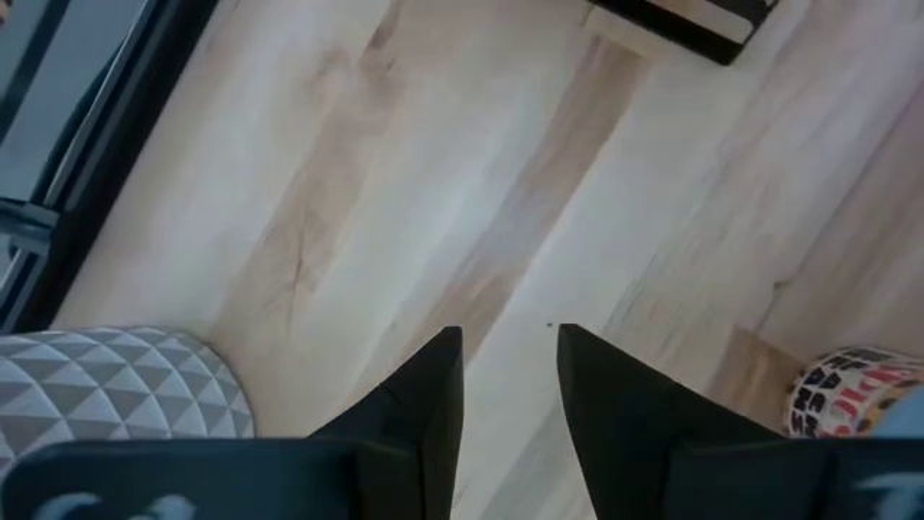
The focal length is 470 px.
Ignoring sideways offset, the patterned pot located at (116, 383) is ahead of the fingertips along the approach axis by sixty-six millimetres.
Compared with the jaws, the patterned pot located at (116, 383) is off to the left.
